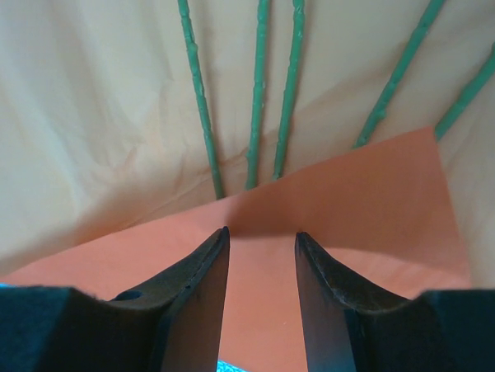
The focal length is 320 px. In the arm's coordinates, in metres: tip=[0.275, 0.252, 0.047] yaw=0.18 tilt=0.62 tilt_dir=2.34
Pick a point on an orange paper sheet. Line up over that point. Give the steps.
Orange paper sheet: at (374, 204)
Where the gripper would land: (280, 216)
Offset right in the image ≈ 0.046 m
Offset up in the image ≈ 0.013 m
Image right, in the arm's axes = (cos(yaw), sin(yaw)) = (cos(0.18), sin(0.18)) = (0.984, 0.179)
Image up, in the arm's axes = (-sin(yaw), cos(yaw)) = (-0.179, 0.984)
Move = offset right × image right + offset up × image up = 0.046 × (0.984, 0.179) + 0.013 × (-0.179, 0.984) = (0.043, 0.021) m
Target = tip + move = (0.275, 0.252) + (0.043, 0.021) = (0.318, 0.273) m
Length of the move = √(0.043² + 0.021²) = 0.048 m
Lined up before the move (within 0.02 m)? 0.048 ≥ 0.02, so no
